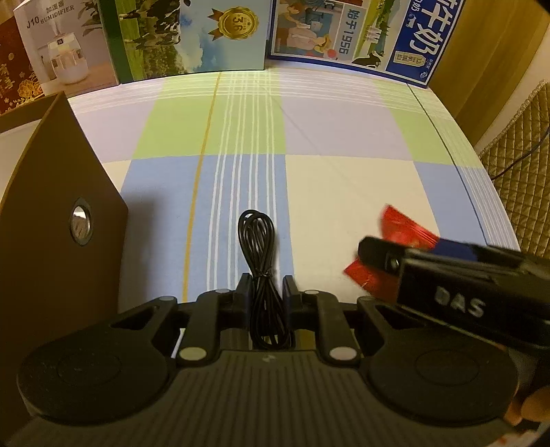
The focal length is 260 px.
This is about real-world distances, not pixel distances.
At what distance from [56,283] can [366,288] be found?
193 millimetres

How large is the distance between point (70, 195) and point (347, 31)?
1.225ft

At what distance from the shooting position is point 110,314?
0.449 ft

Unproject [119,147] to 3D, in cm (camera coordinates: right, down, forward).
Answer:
(-15.2, -7.3, 22.1)

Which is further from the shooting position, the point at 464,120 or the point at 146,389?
the point at 464,120

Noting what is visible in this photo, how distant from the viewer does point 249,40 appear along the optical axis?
0.26 m

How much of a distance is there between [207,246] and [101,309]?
0.292 ft

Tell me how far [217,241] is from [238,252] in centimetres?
1.8

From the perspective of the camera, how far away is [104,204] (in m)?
0.14

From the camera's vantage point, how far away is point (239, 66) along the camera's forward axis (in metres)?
0.29

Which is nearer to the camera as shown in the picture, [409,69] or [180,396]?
[180,396]

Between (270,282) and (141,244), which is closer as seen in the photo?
(270,282)

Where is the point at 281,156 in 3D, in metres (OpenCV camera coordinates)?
(0.011, -0.058, 0.231)

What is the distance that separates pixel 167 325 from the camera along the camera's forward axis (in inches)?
3.16

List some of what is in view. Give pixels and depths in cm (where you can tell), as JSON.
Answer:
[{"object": "humidifier box", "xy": [65, 47]}, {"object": "checked cloth", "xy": [343, 137], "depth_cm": 25.3}, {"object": "quilted gold seat cushion", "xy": [516, 144]}]

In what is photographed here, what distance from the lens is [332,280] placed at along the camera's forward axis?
0.18 m

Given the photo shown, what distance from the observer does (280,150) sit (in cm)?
23.4

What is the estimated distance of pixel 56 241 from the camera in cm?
8.8
